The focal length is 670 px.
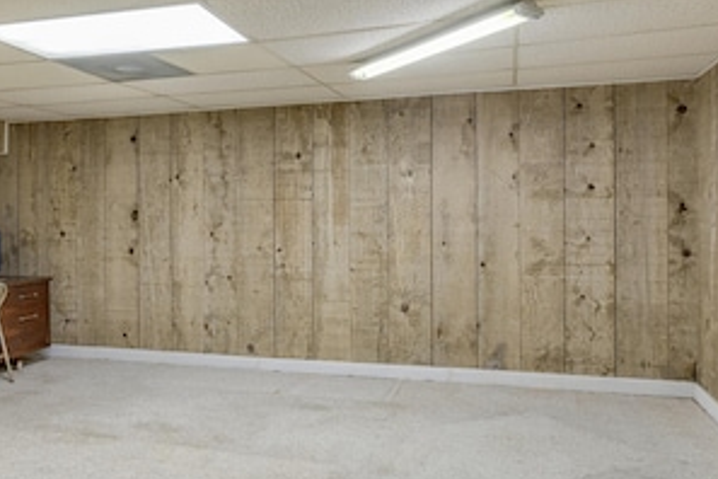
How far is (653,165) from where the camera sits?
4761 millimetres

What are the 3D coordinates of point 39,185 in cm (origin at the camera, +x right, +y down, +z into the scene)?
(-291, -50, 589)

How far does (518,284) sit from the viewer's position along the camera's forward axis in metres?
4.97

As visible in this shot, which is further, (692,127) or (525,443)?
(692,127)

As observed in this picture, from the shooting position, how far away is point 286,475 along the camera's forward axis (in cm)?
322

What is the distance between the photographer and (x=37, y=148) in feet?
19.3

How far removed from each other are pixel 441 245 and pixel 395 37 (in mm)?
2043

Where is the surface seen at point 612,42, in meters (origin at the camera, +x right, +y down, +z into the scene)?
(1.31, -1.03, 3.59)

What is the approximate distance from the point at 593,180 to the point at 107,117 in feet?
13.0

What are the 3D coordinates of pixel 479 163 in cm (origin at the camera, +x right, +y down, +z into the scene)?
(87, -56, 499)

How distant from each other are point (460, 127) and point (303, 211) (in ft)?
4.53

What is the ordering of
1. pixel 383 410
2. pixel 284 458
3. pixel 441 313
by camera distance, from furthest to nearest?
pixel 441 313 > pixel 383 410 > pixel 284 458

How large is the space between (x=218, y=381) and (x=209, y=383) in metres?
0.09

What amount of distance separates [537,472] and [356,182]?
2623mm

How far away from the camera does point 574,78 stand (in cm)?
454

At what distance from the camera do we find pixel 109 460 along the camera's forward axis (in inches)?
133

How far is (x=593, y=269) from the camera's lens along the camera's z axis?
4.86 metres

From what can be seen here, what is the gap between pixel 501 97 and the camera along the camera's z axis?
16.2ft

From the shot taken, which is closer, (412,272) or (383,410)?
(383,410)

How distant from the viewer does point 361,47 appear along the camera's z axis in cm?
357

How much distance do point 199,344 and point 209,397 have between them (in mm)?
1081

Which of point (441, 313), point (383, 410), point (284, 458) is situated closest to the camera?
point (284, 458)

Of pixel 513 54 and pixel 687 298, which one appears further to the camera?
pixel 687 298
